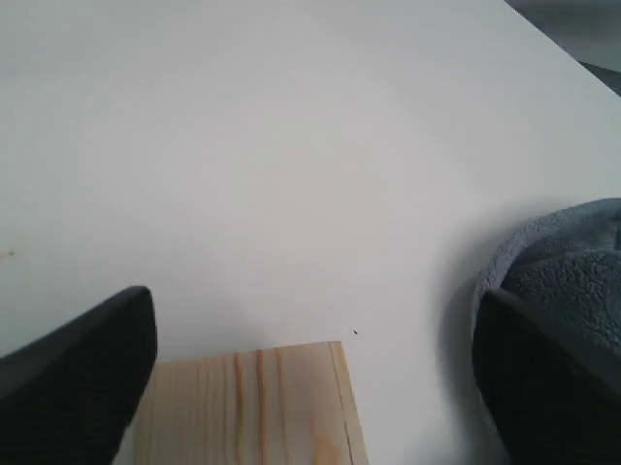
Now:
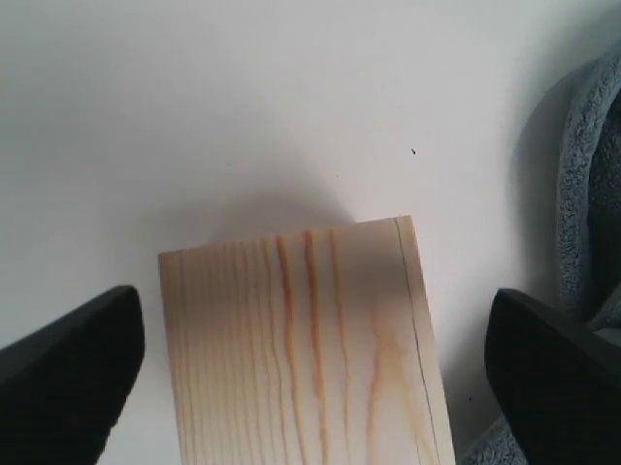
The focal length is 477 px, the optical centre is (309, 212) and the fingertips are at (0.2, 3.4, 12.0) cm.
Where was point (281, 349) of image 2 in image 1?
[231, 449]
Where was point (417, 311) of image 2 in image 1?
[348, 416]
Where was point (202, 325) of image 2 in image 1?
[166, 430]
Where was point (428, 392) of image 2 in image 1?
out of view
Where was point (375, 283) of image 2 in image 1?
[313, 391]
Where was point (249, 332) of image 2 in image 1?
[205, 435]
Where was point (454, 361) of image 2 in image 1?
out of view
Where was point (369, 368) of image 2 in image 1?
out of view
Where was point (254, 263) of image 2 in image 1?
[214, 375]
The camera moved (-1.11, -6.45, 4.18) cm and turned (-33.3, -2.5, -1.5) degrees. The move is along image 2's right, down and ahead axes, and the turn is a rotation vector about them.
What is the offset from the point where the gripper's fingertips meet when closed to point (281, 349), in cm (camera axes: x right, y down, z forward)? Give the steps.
Match in image 1: (231, 449)
Lens distortion: small
Corrected for the turn = (231, 449) rotated by (33.3, 2.5, 1.5) degrees = (257, 152)
Shift in y = 152 - 349 = -197 px
Pixels from centre = 152 - 212 = -60 px
Depth = (focal length * move down - pixels from centre * move ahead) / shift = (477 * (-6.45) - (-60) * 4.18) / (-197) = (-3076.65 - (-250.8)) / (-197) = -2825.85 / (-197) = 14.3 cm
Right of the camera = (x - centre x) * depth / focal length = (281 - 309) * 14.3 / 477 = -0.8 cm
Down from the camera = (y - centre y) * depth / focal length = (349 - 212) * 14.3 / 477 = 4.1 cm
Offset = (right, down, depth) - fingertips = (-0.8, 4.1, 14.3) - (0.2, 3.4, 12.0) = (-1.0, 0.7, 2.3) cm
Would the fingertips close on that exact spot? no
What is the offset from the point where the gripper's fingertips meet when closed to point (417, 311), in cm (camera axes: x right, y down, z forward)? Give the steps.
Match in image 1: (348, 416)
Lens distortion: small
Corrected for the turn = (348, 416) rotated by (33.3, 2.5, 1.5) degrees = (365, 128)
Shift in y = 128 - 311 = -183 px
Pixels from centre = 128 - 212 = -84 px
Depth = (focal length * move down - pixels from centre * move ahead) / shift = (477 * (-6.45) - (-84) * 4.18) / (-183) = (-3076.65 - (-351.12)) / (-183) = -2725.53 / (-183) = 14.9 cm
Right of the camera = (x - centre x) * depth / focal length = (417 - 309) * 14.9 / 477 = 3.4 cm
Down from the camera = (y - centre y) * depth / focal length = (311 - 212) * 14.9 / 477 = 3.1 cm
Offset = (right, down, depth) - fingertips = (3.4, 3.1, 14.9) - (0.2, 3.4, 12.0) = (3.2, -0.3, 2.9) cm
Would the fingertips close on that exact spot? no
